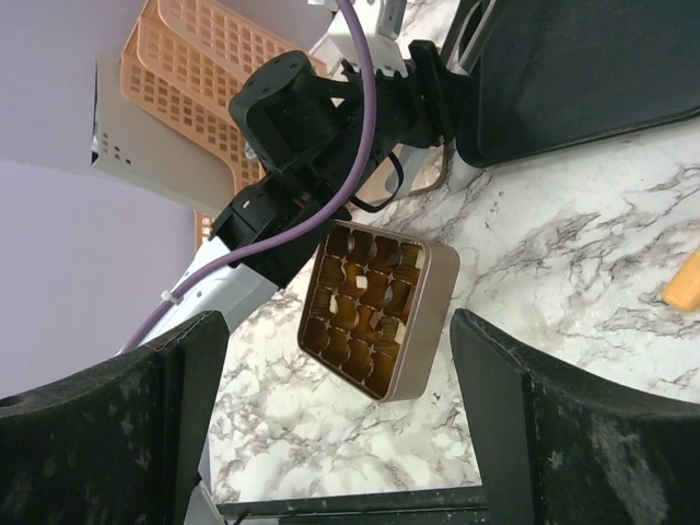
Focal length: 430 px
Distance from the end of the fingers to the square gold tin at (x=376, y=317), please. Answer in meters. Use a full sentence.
The Euclidean distance from the gripper fingertips to the square gold tin at (x=376, y=317) is 0.366 meters.

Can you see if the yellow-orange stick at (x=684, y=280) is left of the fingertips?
nope

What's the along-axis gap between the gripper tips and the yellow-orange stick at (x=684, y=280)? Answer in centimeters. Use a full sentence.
Looking down the gripper's axis, the fingertips are behind the yellow-orange stick at (x=684, y=280) by 11.0 centimeters.

